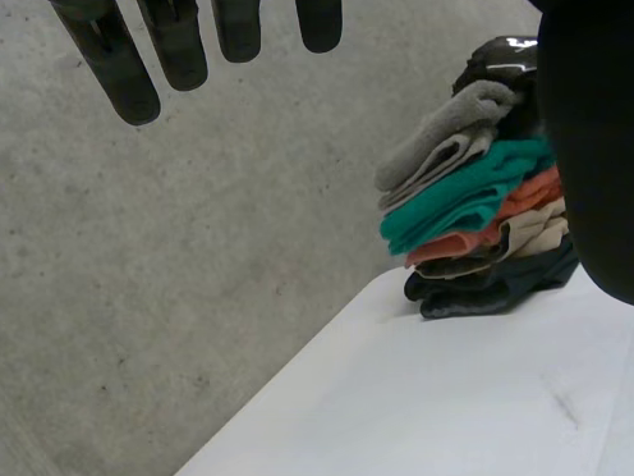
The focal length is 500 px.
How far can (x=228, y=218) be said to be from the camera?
33.17 inches

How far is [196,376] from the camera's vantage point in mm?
744

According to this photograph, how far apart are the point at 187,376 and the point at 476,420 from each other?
440mm

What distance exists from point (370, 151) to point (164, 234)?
0.537 meters

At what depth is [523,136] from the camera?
1.912ft

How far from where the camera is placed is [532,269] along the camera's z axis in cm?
57.5

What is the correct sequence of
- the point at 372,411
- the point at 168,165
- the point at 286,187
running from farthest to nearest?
the point at 286,187 > the point at 168,165 > the point at 372,411

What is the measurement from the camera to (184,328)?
0.750 metres

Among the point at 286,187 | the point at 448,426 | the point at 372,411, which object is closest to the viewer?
the point at 448,426

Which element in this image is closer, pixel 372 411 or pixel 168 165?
pixel 372 411

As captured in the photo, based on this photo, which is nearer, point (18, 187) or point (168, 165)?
point (18, 187)

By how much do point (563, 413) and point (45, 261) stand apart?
61.0cm

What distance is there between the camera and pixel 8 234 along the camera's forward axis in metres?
0.630

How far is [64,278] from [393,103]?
0.859 m

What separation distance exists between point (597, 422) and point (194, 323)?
1.825 feet

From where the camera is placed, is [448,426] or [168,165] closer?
[448,426]

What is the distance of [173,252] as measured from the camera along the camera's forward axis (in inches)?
30.15

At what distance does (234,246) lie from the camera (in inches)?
33.04

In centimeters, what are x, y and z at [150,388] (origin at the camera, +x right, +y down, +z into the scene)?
(-22.8, 20.6, 69.8)

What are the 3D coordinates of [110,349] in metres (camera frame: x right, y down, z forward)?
(-0.274, 0.149, 0.677)

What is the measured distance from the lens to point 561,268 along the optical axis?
1.904 feet

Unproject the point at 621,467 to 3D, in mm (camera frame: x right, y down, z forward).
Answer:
(200, 151, 323)

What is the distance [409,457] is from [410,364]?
164 mm
